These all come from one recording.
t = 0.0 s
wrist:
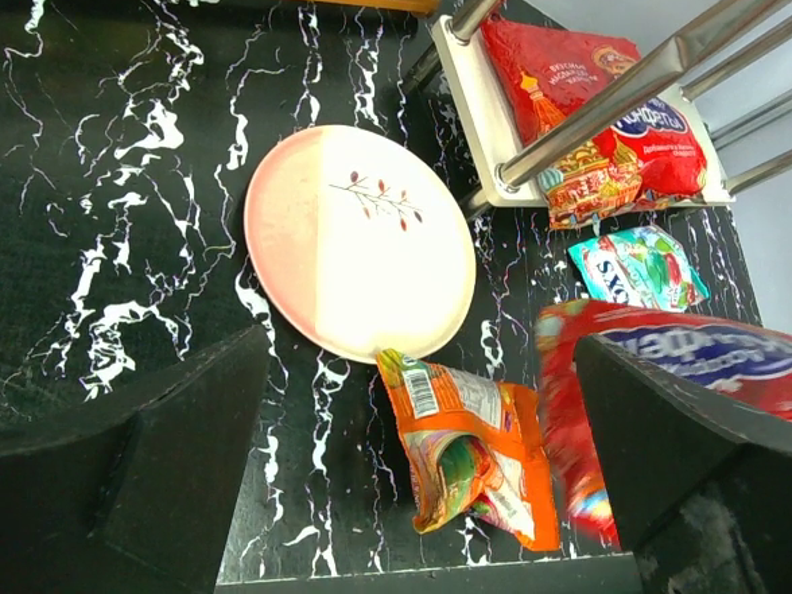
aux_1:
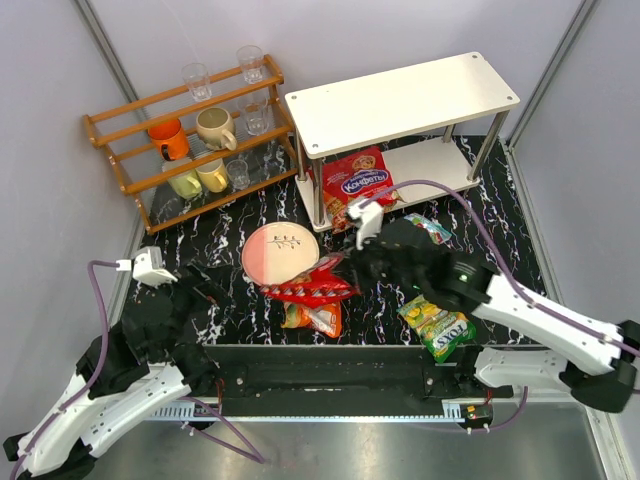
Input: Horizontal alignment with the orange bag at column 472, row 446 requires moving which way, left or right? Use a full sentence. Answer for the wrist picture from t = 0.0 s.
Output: To reach the orange bag at column 472, row 446, the hand has to go right.
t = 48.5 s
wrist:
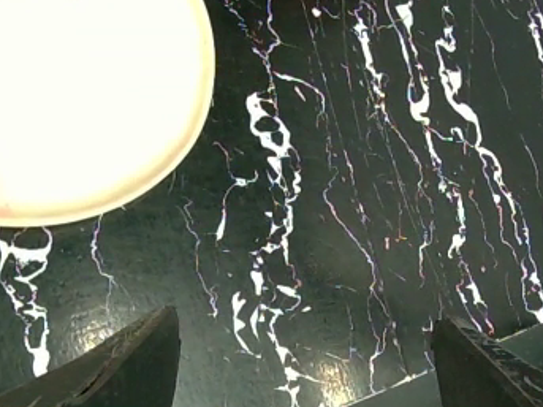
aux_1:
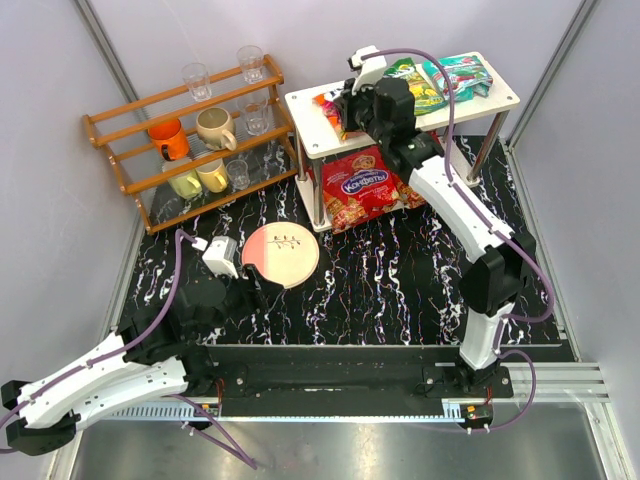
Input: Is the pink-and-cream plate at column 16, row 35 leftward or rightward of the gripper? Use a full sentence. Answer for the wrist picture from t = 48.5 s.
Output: For alignment with the pink-and-cream plate at column 16, row 35, the direction of travel is left.
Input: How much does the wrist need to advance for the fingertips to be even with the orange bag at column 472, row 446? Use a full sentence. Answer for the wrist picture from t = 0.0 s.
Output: The approach-axis offset between the TCP and the orange bag at column 472, row 446 is 0.059 m.
